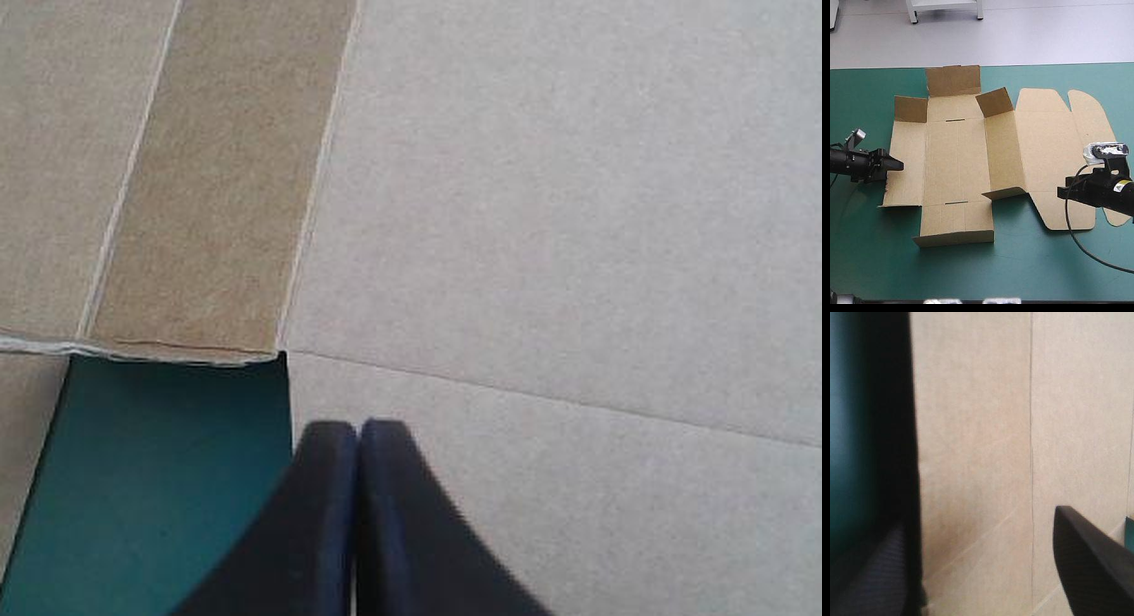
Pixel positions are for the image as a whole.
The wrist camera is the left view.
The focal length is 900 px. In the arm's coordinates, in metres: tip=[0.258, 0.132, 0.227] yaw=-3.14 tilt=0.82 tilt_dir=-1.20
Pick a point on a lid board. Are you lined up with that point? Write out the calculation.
Lid board: pixel (585, 128)
Spot straight below the gripper: (532, 558)
Gap right in the picture: about 0.025 m
Gap up in the picture: about 0.128 m
Picture right, in the arm's axes = (cos(yaw), sin(yaw)) = (cos(-3.14), sin(-3.14)) = (-1.000, -0.002)
Picture up, in the arm's axes = (-sin(yaw), cos(yaw)) = (0.002, -1.000)
Move = gap right * picture right + gap up * picture up = 0.025 * (-1.000, -0.002) + 0.128 * (0.002, -1.000) = (-0.025, -0.128) m
New position = tip + move = (0.258, 0.132) + (-0.025, -0.128) = (0.233, 0.004) m
Length of the move = sqrt((-0.025)^2 + (-0.128)^2) = 0.130 m
Lined up (within 0.02 m)? 0.130 >= 0.02, so no
